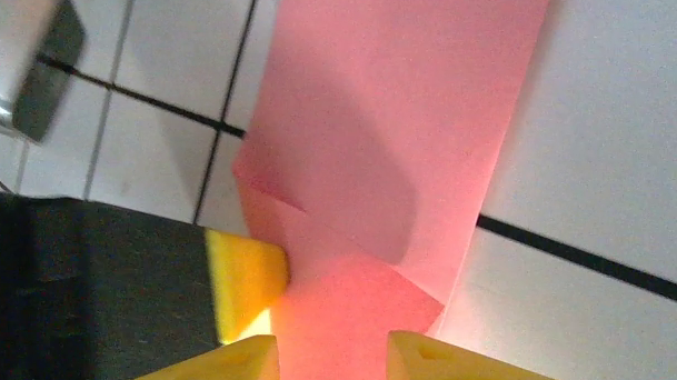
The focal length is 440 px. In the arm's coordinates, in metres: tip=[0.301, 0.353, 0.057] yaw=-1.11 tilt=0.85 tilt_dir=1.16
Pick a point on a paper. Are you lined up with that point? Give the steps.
Paper: at (408, 22)
Where the gripper would land if it went straight down: (419, 329)
Error right in the picture: about 0.004 m
Error up in the picture: about 0.094 m
Picture right, in the arm's axes = (cos(yaw), sin(yaw)) = (cos(-1.11), sin(-1.11)) = (0.445, -0.896)
Picture up, in the arm's axes = (-sin(yaw), cos(yaw)) = (0.896, 0.445)
Move = error right * picture right + error up * picture up = 0.004 * (0.445, -0.896) + 0.094 * (0.896, 0.445) = (0.086, 0.038) m
New position = tip + move = (0.301, 0.353) + (0.086, 0.038) = (0.387, 0.391) m
Distance to move = sqrt(0.086^2 + 0.038^2) = 0.094 m
Lined up (within 0.02 m)? 0.094 >= 0.02, so no
